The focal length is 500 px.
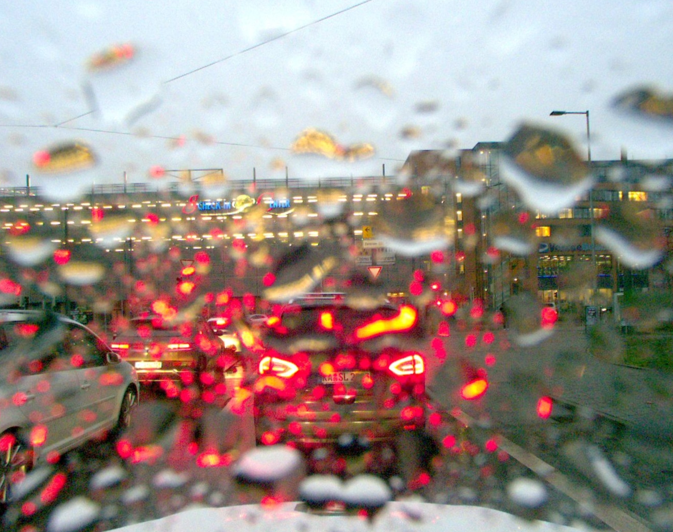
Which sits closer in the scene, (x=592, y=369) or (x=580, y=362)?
(x=592, y=369)

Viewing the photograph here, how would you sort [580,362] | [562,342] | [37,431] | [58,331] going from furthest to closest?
[562,342] → [580,362] → [58,331] → [37,431]

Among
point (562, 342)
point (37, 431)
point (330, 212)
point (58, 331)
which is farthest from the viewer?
point (330, 212)

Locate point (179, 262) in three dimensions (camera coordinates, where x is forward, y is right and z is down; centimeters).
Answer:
(2569, -810, -9)

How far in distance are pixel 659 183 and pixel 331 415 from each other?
1586cm

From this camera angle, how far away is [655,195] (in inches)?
622

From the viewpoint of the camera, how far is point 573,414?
749 centimetres

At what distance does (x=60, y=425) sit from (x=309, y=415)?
2370mm

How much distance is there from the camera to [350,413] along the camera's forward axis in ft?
15.3

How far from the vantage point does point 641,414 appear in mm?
6708

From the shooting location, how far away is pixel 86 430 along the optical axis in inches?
204

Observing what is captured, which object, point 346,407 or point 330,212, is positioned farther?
point 330,212

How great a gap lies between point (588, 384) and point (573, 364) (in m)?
3.01

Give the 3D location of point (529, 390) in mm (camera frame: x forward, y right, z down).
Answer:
(9116, 3545, 2274)

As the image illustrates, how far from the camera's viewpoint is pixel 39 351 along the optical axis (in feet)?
14.7

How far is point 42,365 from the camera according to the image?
4603 mm

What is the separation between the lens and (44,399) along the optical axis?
4451 mm

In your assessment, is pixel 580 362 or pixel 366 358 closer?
pixel 366 358

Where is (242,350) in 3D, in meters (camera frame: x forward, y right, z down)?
(17.86, -3.46, 3.04)

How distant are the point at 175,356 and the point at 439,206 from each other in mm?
19942

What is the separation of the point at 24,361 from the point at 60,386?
1.61ft

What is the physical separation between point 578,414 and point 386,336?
13.9 feet

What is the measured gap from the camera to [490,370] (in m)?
11.5
